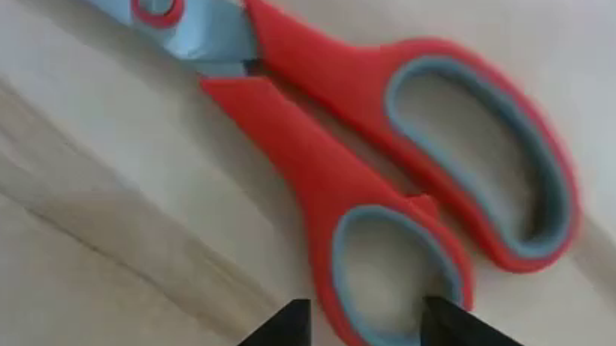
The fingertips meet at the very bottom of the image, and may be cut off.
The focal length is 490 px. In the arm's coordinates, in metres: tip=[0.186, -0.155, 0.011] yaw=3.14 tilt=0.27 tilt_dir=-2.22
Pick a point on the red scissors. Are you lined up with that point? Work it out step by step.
Red scissors: at (376, 140)
Where the gripper would land: (354, 298)
Offset right in the picture ≈ 0.006 m
Offset up in the picture ≈ 0.042 m
Picture right, in the arm's axes = (cos(yaw), sin(yaw)) = (cos(3.14), sin(3.14)) = (-1.000, 0.002)
Picture up, in the arm's axes = (-sin(yaw), cos(yaw)) = (-0.002, -1.000)
Move = offset right × picture right + offset up × picture up = 0.006 × (-1.000, 0.002) + 0.042 × (-0.002, -1.000) = (-0.006, -0.042) m
New position = tip + move = (0.186, -0.155) + (-0.006, -0.042) = (0.180, -0.197) m
Length of the move = √((-0.006)² + (-0.042)²) = 0.042 m
Lined up (within 0.02 m)? 0.042 ≥ 0.02, so no
